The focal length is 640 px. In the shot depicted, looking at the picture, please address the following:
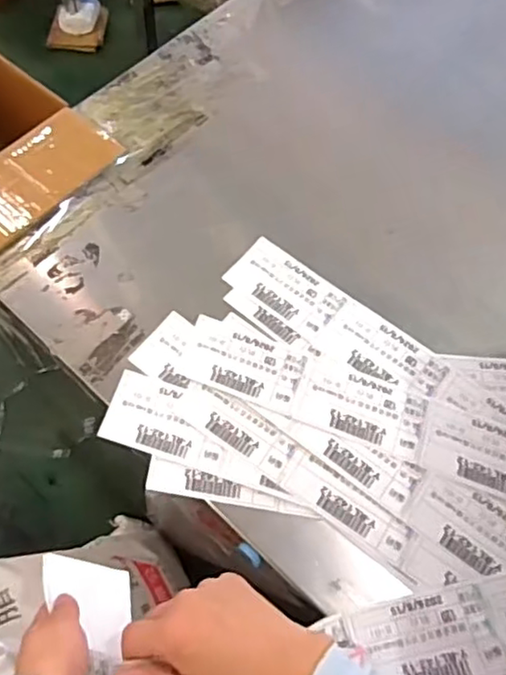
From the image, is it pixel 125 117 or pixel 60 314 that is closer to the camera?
pixel 60 314

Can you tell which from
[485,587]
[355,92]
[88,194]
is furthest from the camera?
[355,92]

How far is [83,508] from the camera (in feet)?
4.619

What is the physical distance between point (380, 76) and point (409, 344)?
0.483 meters

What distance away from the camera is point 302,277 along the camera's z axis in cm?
75.3

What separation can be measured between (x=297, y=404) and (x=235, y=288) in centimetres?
15.3

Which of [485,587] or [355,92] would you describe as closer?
[485,587]

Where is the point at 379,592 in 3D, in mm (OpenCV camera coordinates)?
(112, 230, 609)

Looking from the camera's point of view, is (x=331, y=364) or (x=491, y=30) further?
(x=491, y=30)

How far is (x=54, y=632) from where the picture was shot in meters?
0.433

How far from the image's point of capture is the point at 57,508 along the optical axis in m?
1.406

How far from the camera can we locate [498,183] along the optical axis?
37.41 inches

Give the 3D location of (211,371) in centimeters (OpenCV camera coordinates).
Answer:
(-4.6, 3.5, 68.7)

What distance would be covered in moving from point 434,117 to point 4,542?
119.0 cm

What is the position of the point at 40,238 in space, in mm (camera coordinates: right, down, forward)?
(-259, -121, 754)

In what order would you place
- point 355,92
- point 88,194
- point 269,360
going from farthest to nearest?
point 355,92 → point 88,194 → point 269,360

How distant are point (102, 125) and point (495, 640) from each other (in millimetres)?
720

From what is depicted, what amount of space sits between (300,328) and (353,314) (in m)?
0.063

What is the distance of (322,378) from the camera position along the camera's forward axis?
2.279 feet

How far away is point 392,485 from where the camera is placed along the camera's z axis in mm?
648

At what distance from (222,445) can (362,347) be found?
190 millimetres

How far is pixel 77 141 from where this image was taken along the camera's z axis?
0.811 meters

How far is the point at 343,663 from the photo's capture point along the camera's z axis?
0.402m
